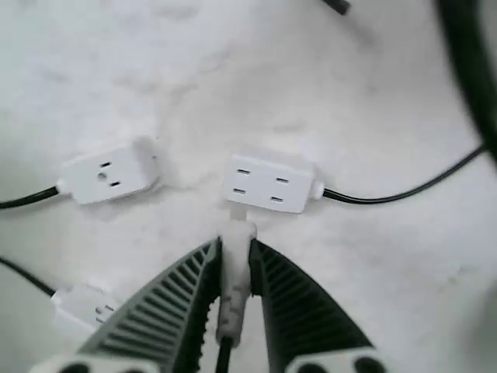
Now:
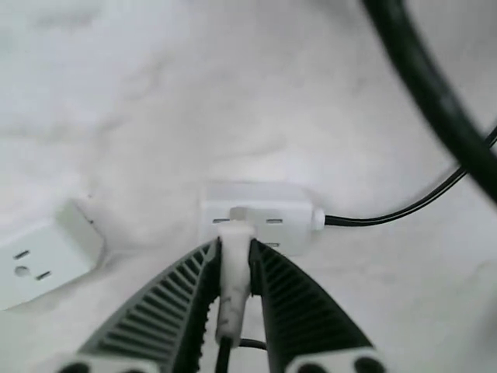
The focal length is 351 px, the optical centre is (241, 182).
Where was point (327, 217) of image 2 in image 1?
[326, 190]
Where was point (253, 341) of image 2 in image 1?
hidden
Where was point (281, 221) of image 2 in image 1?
[287, 181]
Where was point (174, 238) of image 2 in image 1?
[209, 182]
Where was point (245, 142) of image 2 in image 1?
[271, 116]
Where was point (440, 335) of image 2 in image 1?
[425, 329]
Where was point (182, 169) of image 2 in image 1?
[223, 128]
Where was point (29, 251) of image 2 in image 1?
[110, 163]
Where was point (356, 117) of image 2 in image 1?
[360, 110]
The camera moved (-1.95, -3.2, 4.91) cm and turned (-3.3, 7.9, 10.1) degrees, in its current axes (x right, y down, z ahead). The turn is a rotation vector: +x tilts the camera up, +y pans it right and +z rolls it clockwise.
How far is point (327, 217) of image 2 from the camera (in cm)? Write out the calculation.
In image 1: (326, 190)
Lens distortion: small
With the camera's turn undone = (326, 190) rotated by (3.3, -7.9, -10.1) degrees = (275, 159)
Parallax in y = 159 - 217 = -58 px
Pixels from centre = 159 - 182 = -23 px
Depth = (focal length · move down - pixels from centre · move ahead) / parallax = (351 · (-3.2) - (-23) · 4.91) / (-58) = (-1123.2 - (-112.93)) / (-58) = -1010.27 / (-58) = 17.4 cm
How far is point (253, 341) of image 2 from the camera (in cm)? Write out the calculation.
In image 1: hidden, so can't triangulate
Depth ≈ 20.8 cm
